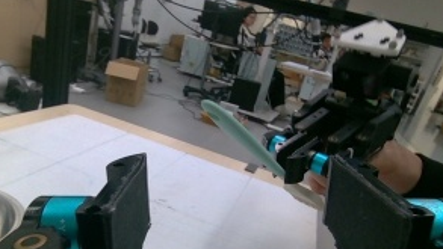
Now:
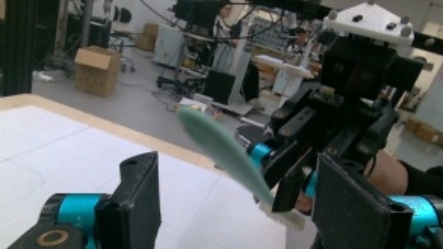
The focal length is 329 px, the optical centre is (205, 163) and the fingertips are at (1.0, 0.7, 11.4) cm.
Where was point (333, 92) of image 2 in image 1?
[345, 95]
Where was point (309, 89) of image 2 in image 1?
[326, 94]
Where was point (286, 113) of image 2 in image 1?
[303, 113]
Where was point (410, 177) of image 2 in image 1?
[425, 166]
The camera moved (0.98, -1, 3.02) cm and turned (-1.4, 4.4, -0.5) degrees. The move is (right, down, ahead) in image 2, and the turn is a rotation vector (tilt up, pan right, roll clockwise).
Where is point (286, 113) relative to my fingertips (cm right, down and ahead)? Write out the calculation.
Same point in image 1: (303, 113)
Lens distortion: small
Corrected for the turn = (303, 113) rotated by (1.4, -4.4, 0.5) degrees = (277, 107)
Disparity in x = 277 - 286 = -9 px, too small to triangulate
Depth ≈ 22.3 cm
Right of the camera = (x - centre x) * depth / focal length = (286 - 205) * 22.3 / 329 = 5.5 cm
Down from the camera = (y - centre y) * depth / focal length = (113 - 163) * 22.3 / 329 = -3.4 cm
Offset = (right, down, depth) - fingertips = (5.5, -3.4, 22.3) - (1.0, 0.7, 11.4) = (4.5, -4.1, 10.9) cm
If I closed now, would that point be between the fingertips? no
